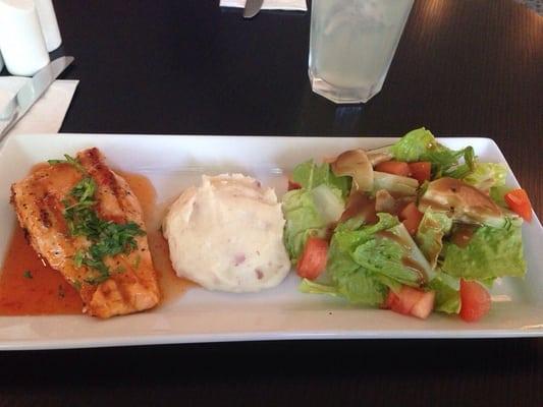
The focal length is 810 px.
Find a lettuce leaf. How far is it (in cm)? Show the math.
Position in the image: (369, 262)
Opposite edges: (302, 290), (414, 242)
Span in the image = √((414 - 302)² + (290 - 242)²) = 122 px
Actual span ≈ 7.6 cm
Depth = focal length · actual span / span in the image = 810 · 7.6 / 122 = 50.5 cm
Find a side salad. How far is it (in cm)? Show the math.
Position in the image: (406, 228)
Opposite edges: (286, 220), (521, 234)
Span in the image = √((521 - 286)² + (234 - 220)²) = 235 px
Actual span ≈ 15.0 cm
Depth = focal length · actual span / span in the image = 810 · 15.0 / 235 = 51.7 cm
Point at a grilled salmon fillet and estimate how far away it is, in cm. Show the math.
Position in the image: (66, 245)
Opposite edges: (42, 168), (140, 310)
Span in the image = √((140 - 42)² + (310 - 168)²) = 173 px
Actual span ≈ 11.0 cm
Depth = focal length · actual span / span in the image = 810 · 11.0 / 173 = 51.5 cm
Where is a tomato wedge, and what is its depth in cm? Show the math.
Position in the image: (411, 302)
Opposite edges: (386, 299), (433, 304)
Span in the image = √((433 - 386)² + (304 - 299)²) = 47 px
Actual span ≈ 2.9 cm
Depth = focal length · actual span / span in the image = 810 · 2.9 / 47 = 50.0 cm
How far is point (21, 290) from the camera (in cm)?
49.9
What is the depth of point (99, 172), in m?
0.548
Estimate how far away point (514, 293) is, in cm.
52.7
